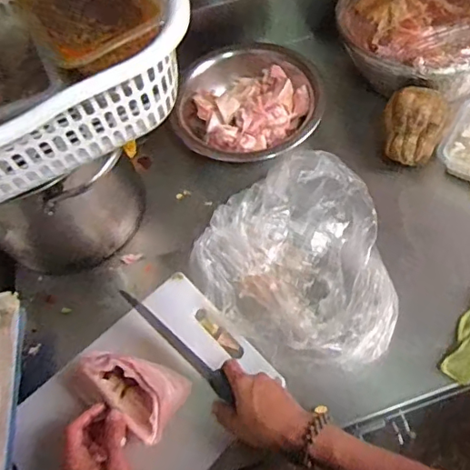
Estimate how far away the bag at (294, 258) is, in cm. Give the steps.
Edge pixels: (304, 149), (304, 359)
Physical size ≈ 27.9 cm
Apparent size = 359 - 149 = 210 px
Focal length ≈ 510 px
Distance = focal length * physical size / apparent size = 510 * 27.9 / 210 = 67.8 cm
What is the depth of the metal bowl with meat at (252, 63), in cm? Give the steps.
Edge pixels: (172, 111), (324, 111)
Physical size ≈ 24.6 cm
Apparent size = 324 - 172 = 152 px
Distance = focal length * physical size / apparent size = 510 * 24.6 / 152 = 82.5 cm
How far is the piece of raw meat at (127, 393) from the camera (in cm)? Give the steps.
Edge pixels: (82, 356), (173, 416)
Physical size ≈ 12.4 cm
Apparent size = sqrt((173 - 82)^2 + (416 - 356)^2) = 109 px
Distance = focal length * physical size / apparent size = 510 * 12.4 / 109 = 58.0 cm
